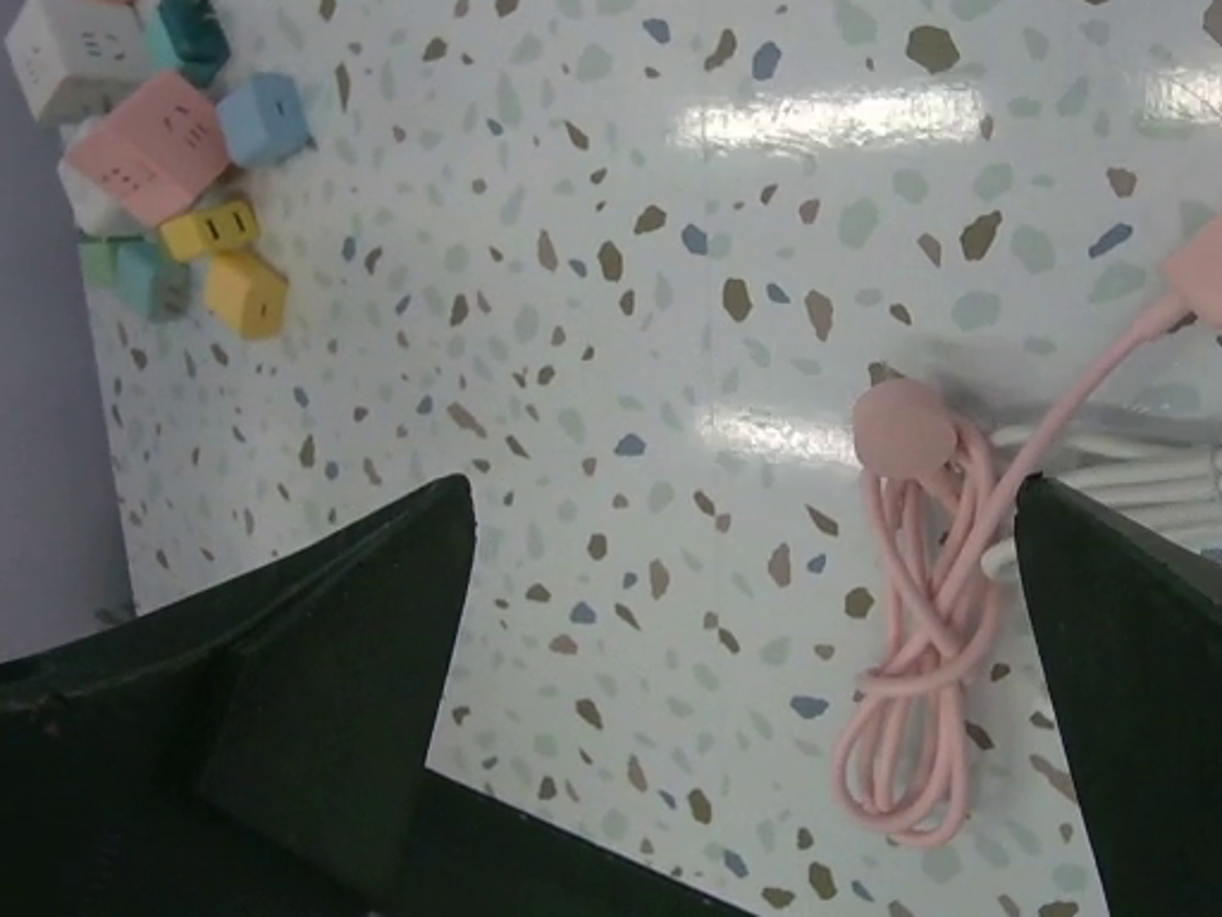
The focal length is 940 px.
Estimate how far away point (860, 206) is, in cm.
36.9
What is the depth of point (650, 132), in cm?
41.5
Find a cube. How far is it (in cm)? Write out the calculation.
Location: (151, 154)
Edges: (112, 195), (206, 100)
Apparent span = √((206 − 112)² + (195 − 100)²) = 134 px
True span ≈ 7.8 cm
Depth = focal length × true span ÷ apparent span = 940 × 7.8 ÷ 134 = 54.7 cm
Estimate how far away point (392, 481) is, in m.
0.560
